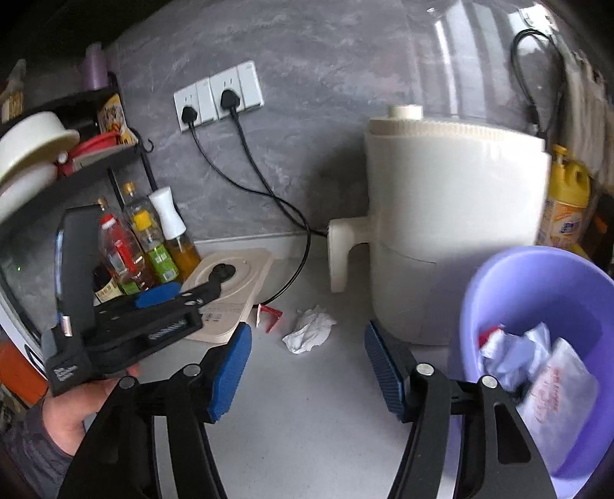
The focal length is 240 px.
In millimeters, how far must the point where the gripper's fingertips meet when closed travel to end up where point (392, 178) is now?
135

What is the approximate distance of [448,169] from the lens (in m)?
0.142

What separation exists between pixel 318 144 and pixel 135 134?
15.44 inches

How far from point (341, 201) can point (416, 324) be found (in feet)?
0.836

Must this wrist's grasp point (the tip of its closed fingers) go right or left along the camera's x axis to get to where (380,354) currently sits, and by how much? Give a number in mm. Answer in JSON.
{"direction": "right", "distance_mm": 29}

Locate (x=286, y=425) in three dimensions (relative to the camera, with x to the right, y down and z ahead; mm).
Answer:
(-23, 179, 214)

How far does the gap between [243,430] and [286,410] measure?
0.189ft

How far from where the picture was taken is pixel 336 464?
6.65 inches

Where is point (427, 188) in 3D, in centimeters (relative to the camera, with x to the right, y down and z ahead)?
(9.3, -5.7, 15.8)

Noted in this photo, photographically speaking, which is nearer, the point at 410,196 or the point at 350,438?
the point at 410,196

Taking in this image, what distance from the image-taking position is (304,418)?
0.219 meters

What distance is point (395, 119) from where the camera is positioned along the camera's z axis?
15.4 cm

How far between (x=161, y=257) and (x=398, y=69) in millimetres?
557

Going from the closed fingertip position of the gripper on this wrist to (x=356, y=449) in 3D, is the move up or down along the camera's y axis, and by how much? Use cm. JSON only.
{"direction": "down", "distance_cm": 15.1}

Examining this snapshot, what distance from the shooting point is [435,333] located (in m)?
0.238

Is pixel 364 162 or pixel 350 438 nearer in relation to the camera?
pixel 350 438

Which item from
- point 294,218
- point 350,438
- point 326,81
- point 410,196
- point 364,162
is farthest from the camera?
point 294,218

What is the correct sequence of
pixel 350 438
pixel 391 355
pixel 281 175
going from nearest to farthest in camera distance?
1. pixel 391 355
2. pixel 350 438
3. pixel 281 175

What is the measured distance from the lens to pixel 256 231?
1.568 ft

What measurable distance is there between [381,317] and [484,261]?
0.510ft

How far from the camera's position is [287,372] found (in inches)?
10.76

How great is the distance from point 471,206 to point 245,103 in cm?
35.9

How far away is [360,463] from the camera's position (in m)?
0.166

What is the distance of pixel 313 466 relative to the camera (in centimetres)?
17.1

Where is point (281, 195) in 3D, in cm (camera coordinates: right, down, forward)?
(-4.6, -12.4, 42.4)

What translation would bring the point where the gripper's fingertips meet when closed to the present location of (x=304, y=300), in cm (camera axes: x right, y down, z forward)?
(-0.5, 2.4, 24.6)

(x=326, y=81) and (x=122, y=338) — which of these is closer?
(x=122, y=338)
